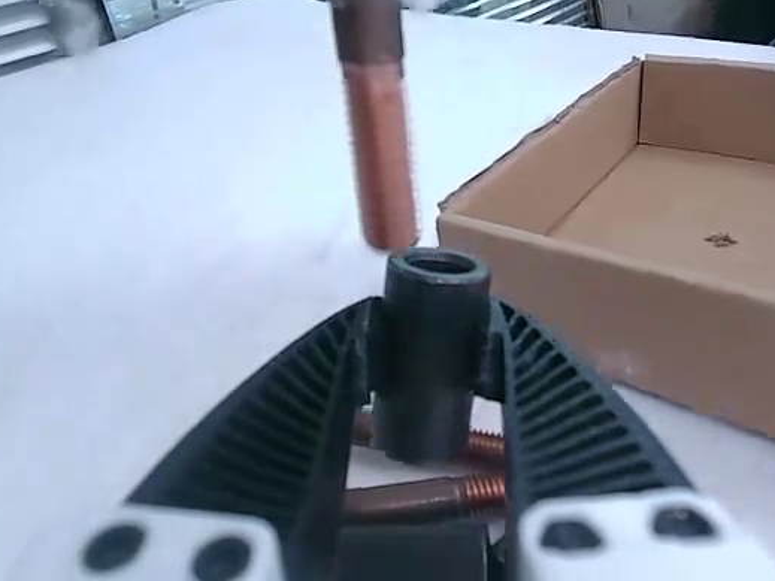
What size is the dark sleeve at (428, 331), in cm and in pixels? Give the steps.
Actual size: about 3.9 cm
Edge pixels: (416, 464), (436, 248)
Size in the image = sqrt((436 - 416)^2 + (464 - 248)^2) = 217 px
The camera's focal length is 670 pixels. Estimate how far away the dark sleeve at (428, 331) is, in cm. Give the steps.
Distance from the camera = focal length * actual size / size in the image = 670 * 3.9 / 217 = 12.0 cm
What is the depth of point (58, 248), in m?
0.304
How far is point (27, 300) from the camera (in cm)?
26.8
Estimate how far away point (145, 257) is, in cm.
29.0
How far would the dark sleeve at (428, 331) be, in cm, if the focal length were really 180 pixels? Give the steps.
Distance from the camera = focal length * actual size / size in the image = 180 * 3.9 / 217 = 3.2 cm
